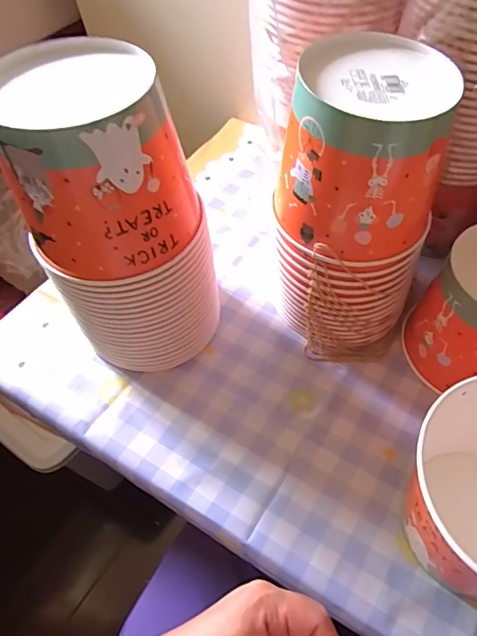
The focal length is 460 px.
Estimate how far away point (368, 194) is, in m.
0.40
